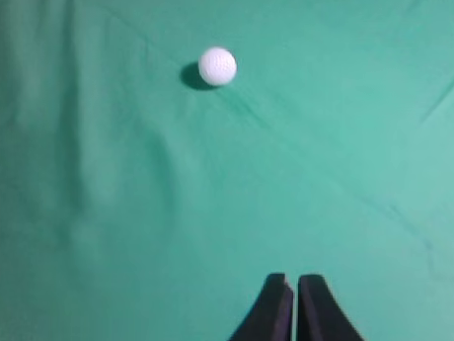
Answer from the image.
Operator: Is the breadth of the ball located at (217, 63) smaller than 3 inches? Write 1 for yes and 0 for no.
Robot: 1
